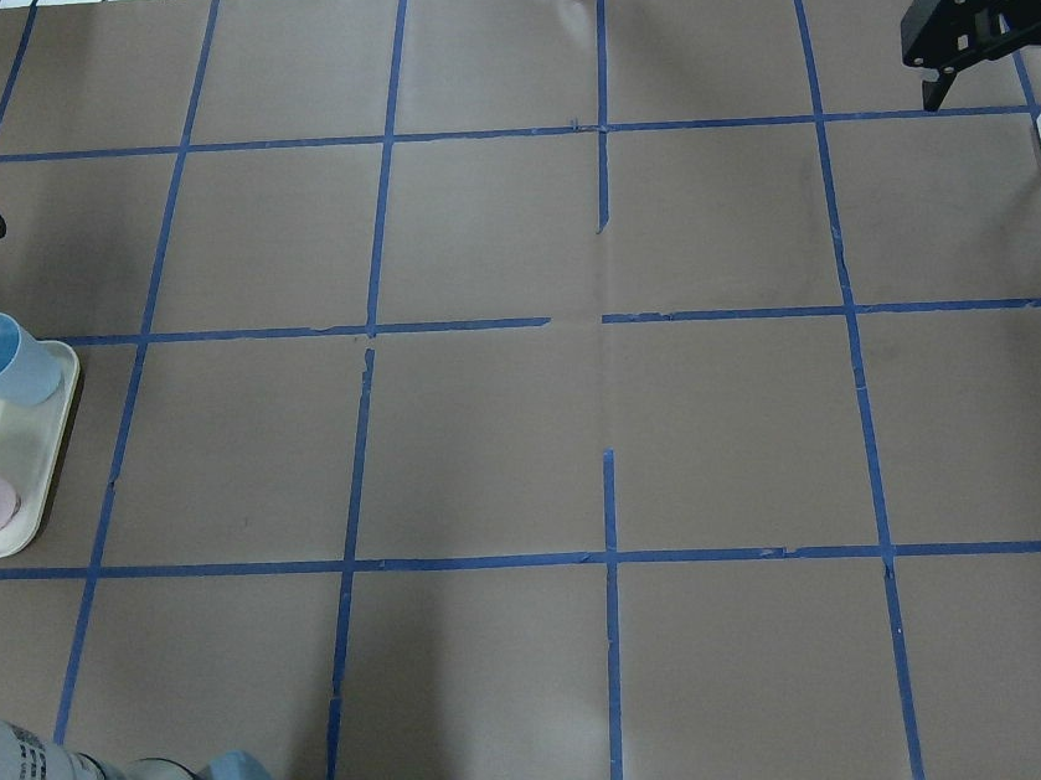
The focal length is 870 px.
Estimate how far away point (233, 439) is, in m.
0.856
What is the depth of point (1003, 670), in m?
0.733
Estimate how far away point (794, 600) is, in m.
0.766
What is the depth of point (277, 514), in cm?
82.5
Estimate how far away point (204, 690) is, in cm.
75.4
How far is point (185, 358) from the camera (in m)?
0.894
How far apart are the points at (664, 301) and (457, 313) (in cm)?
21.5
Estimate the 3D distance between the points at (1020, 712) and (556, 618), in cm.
39.3
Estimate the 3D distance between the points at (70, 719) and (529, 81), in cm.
78.2
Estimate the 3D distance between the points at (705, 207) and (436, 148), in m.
0.312
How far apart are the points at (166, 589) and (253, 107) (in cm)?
55.6
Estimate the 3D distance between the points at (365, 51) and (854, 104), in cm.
58.0
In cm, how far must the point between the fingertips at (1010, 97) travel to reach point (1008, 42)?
7.7
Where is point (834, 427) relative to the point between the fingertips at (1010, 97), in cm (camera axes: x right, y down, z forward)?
-1.4, 22.9, 31.5
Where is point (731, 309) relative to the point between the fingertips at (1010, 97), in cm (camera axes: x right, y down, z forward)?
-10.3, 11.5, 36.7
